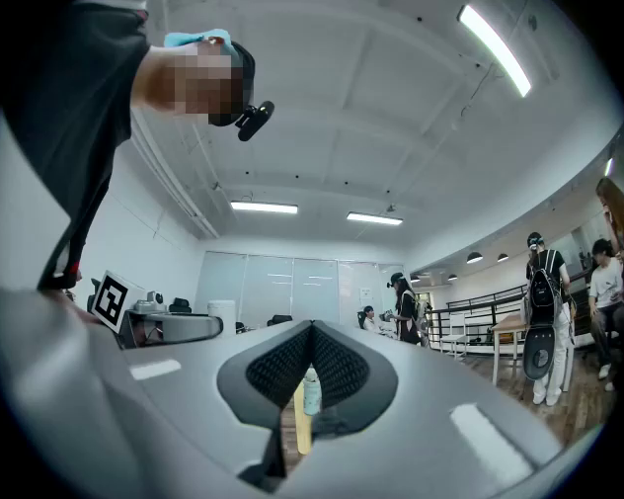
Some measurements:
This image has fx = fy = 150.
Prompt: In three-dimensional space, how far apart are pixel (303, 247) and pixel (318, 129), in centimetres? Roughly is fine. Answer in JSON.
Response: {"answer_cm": 239}

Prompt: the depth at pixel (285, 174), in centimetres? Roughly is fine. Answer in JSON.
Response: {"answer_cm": 276}

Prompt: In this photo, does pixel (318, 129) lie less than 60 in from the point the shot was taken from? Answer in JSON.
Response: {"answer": false}

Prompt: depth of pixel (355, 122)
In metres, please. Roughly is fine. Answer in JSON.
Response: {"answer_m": 1.75}

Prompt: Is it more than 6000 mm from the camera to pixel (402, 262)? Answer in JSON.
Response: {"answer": false}

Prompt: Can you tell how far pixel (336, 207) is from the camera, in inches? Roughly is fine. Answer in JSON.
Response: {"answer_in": 136}

